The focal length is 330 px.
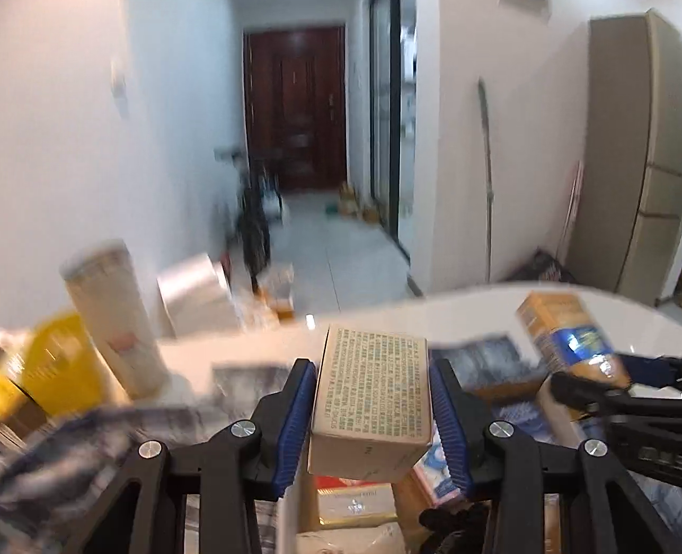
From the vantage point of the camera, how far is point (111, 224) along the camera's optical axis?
0.874 meters

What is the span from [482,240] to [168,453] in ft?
5.357

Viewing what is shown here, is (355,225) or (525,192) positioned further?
(355,225)

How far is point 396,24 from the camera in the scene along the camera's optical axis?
179.0 cm

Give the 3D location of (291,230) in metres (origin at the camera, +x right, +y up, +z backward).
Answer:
(-0.448, 0.417, -2.908)

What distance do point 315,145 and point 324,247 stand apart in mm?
1779

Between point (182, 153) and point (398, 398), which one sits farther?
point (182, 153)

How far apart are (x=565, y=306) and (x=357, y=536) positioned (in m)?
0.196

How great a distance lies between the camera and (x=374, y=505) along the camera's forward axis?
188mm

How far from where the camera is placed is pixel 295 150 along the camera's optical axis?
3683 mm

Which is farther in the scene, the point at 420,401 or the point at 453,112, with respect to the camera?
the point at 453,112

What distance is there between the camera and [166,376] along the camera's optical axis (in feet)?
1.107

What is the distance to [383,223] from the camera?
2.764m

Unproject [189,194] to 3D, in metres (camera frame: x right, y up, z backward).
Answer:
(-0.868, 0.469, -1.678)

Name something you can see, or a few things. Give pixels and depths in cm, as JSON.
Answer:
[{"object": "beige printed carton", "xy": [372, 396], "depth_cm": 10.7}]

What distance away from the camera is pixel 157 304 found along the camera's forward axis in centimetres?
118.9

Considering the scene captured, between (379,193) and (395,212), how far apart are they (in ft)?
1.190

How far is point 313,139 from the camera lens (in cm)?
364.8
